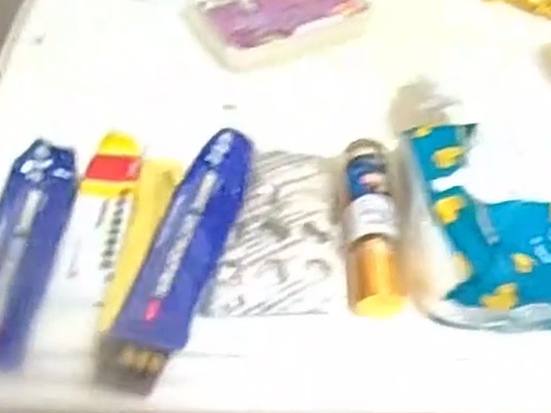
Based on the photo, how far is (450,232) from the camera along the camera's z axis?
11.77 inches

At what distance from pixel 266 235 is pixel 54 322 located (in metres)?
0.088

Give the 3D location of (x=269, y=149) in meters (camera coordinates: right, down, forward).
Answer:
(-0.003, -0.026, 0.366)

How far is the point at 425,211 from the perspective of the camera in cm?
30.8

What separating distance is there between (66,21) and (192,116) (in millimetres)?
109

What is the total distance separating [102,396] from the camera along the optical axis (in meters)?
0.300

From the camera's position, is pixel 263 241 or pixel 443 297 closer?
pixel 443 297

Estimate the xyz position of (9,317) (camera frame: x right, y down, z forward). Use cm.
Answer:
(-10.0, 4.2, 31.0)

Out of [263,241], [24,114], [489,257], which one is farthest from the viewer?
[24,114]

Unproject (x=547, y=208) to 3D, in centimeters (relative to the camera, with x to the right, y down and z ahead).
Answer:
(11.2, 0.1, 31.4)

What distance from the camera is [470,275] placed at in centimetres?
29.0

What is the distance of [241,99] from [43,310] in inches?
5.52

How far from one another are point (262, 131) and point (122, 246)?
0.294ft

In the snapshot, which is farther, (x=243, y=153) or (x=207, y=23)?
(x=207, y=23)

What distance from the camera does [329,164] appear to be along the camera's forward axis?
367 mm

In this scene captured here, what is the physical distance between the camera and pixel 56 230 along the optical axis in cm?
33.5

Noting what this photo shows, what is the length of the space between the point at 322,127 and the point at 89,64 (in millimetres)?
123

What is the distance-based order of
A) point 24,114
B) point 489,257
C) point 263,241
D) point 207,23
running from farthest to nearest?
point 207,23, point 24,114, point 263,241, point 489,257

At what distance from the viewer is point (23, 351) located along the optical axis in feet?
0.998

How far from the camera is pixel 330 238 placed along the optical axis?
0.334m

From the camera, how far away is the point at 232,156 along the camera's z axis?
13.48 inches

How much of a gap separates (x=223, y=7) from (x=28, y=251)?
0.173 metres
